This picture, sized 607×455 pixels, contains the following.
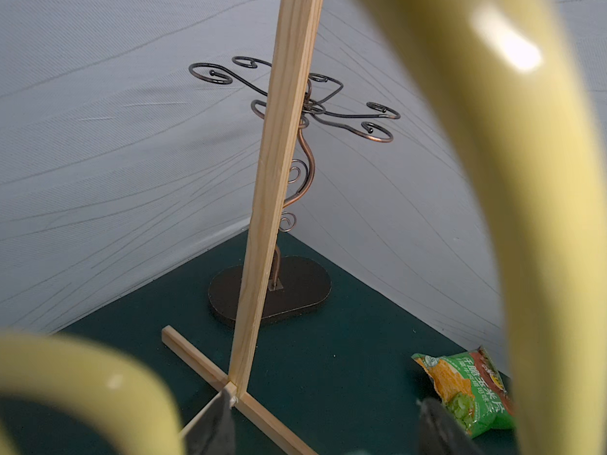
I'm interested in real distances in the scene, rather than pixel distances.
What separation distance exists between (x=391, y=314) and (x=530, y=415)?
1.772 feet

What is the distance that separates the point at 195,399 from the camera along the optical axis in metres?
0.42

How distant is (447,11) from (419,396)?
1.691 ft

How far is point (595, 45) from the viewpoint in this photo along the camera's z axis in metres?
0.37

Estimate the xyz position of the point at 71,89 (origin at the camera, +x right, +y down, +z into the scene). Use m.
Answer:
(-0.250, -0.140, 0.377)

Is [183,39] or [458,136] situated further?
[183,39]

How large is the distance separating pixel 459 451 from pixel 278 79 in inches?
8.66

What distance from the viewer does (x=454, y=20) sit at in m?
0.07

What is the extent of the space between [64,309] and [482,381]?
60.7 cm

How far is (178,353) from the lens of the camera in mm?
460

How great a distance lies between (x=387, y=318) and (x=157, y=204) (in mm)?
430

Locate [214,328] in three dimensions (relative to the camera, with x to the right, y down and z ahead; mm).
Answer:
(-133, 145, 509)

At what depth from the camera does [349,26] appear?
0.54 metres

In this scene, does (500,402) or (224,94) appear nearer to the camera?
(500,402)

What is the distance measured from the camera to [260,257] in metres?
0.31

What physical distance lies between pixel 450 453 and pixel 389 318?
545mm

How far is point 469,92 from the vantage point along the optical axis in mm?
70

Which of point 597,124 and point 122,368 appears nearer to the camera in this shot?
point 122,368

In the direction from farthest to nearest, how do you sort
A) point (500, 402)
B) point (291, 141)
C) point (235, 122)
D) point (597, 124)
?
point (235, 122) > point (500, 402) > point (597, 124) > point (291, 141)

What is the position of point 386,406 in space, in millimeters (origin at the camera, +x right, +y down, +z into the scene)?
(120, 241, 456)

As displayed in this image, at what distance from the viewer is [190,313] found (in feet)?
1.73

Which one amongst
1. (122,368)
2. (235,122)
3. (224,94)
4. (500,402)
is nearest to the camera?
(122,368)

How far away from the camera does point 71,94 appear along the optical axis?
379 millimetres
